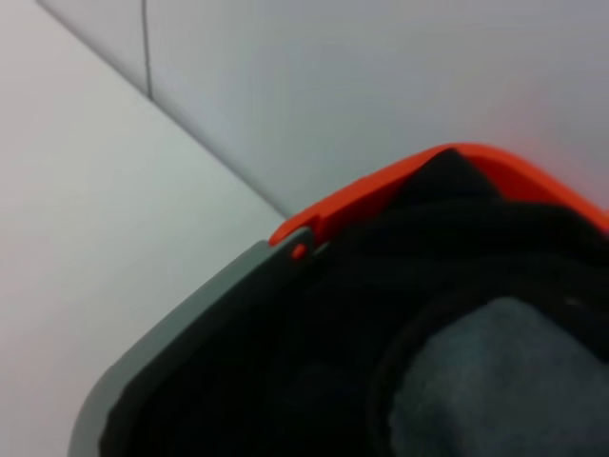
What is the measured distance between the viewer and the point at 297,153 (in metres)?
0.473

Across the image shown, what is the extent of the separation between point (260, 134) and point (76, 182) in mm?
165

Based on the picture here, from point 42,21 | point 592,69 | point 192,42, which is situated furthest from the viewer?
point 42,21

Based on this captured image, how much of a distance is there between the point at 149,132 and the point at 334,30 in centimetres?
24.8

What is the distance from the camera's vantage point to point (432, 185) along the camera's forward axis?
1.049 feet

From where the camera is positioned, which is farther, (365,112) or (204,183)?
(204,183)

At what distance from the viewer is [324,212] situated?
0.290 m

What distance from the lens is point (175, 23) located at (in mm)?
492

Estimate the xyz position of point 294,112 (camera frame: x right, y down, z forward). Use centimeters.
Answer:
(-1.3, -9.1, 44.7)

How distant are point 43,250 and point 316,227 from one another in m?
0.269

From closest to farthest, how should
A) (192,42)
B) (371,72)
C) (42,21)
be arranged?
(371,72) < (192,42) < (42,21)

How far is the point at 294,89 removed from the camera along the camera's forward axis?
0.432m

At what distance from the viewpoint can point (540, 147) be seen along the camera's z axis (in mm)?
324

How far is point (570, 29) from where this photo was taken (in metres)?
0.279

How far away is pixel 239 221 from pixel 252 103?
10.1 centimetres

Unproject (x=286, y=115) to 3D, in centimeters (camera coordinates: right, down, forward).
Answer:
(-1.9, -9.0, 45.5)

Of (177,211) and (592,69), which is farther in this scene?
(177,211)

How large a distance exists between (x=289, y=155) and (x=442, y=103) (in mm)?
165

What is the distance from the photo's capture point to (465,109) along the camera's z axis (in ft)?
1.121

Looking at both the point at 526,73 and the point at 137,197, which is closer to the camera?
the point at 526,73

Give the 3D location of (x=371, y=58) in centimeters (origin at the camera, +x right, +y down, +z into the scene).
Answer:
(3.9, -10.9, 36.8)

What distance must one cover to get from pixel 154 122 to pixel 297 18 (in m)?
0.226

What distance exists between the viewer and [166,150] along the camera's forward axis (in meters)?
0.542
